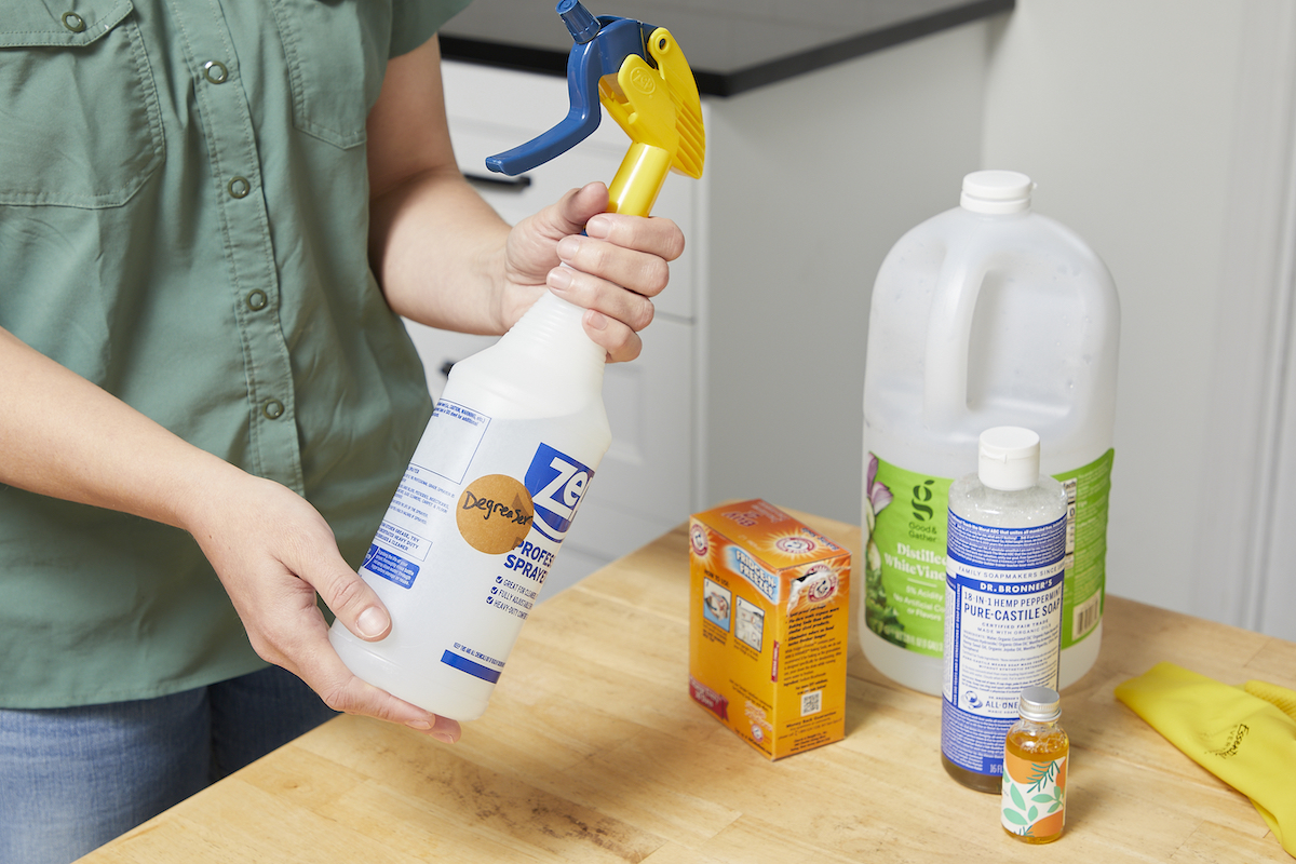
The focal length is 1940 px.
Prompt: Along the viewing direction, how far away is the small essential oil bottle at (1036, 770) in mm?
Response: 958 mm

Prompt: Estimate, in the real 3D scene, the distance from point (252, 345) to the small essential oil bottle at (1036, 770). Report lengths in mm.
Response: 486 mm

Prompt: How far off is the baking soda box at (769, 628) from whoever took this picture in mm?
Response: 1023 mm

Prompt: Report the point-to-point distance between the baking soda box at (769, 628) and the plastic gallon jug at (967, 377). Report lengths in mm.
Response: 195 mm

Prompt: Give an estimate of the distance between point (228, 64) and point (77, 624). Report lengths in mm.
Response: 319 mm

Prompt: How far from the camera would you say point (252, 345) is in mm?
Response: 1090 mm

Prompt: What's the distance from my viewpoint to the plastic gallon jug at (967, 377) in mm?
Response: 1102 mm

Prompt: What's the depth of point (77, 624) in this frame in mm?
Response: 1070 mm

